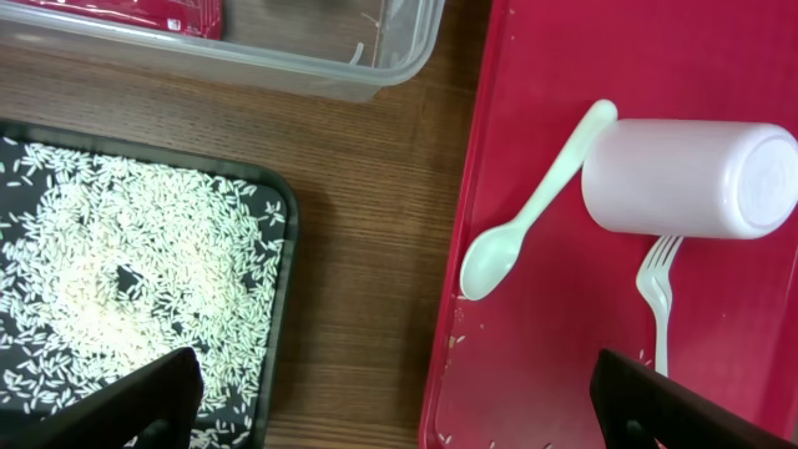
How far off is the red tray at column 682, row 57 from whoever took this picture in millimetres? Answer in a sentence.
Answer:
The camera is separated from the red tray at column 682, row 57 by 279 mm.
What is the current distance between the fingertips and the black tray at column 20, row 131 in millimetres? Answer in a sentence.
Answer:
The black tray at column 20, row 131 sits 243 mm from the gripper's fingertips.
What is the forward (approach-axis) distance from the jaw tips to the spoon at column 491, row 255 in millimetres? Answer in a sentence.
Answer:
The along-axis distance from the fingertips to the spoon works out to 155 mm.
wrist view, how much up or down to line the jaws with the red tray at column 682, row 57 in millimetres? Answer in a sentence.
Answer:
In tool coordinates, the vertical delta from the gripper's pointing axis to the red tray at column 682, row 57 is 54 mm up.
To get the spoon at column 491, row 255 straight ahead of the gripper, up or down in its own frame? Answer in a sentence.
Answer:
In the gripper's own frame, pointing straight at the spoon at column 491, row 255 requires the gripper to move down.
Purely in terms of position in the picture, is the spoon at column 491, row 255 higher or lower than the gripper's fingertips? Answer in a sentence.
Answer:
The spoon at column 491, row 255 is higher in the picture.
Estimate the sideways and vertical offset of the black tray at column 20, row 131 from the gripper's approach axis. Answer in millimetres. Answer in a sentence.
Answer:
The alignment correction needed for the black tray at column 20, row 131 in the gripper frame is 198 mm left and 24 mm up.
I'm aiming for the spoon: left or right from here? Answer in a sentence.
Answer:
With the gripper as reference, the spoon sits to the right.
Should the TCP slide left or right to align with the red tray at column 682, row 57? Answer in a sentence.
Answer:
Measured against the claw, the red tray at column 682, row 57 lies right.
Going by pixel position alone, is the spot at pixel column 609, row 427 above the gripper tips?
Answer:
No.
